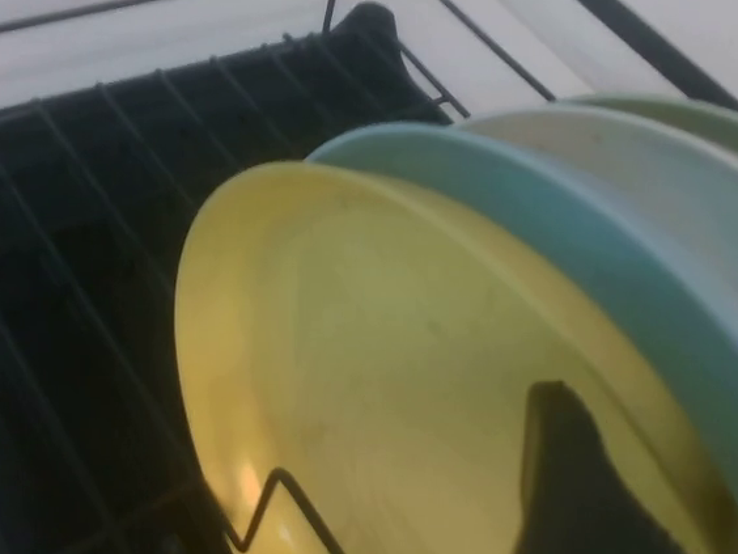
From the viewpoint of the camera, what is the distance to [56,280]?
0.313 meters

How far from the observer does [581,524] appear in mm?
72

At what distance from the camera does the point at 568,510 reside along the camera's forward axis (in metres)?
0.075

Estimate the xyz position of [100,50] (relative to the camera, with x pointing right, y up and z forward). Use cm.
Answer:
(-13.6, 11.5, 40.5)

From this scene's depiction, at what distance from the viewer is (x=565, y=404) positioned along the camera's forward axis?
10.2cm

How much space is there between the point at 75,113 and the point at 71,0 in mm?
66

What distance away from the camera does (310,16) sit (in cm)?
45.6

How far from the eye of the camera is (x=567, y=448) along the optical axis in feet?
0.292

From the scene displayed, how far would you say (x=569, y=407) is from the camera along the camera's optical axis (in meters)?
0.101

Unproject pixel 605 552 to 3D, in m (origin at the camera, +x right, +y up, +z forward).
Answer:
(0.020, -0.023, 0.067)

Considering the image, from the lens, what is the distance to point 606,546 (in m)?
0.068

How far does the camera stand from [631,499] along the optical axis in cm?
7.7

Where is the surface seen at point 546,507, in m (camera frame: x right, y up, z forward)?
(0.017, -0.023, 0.077)
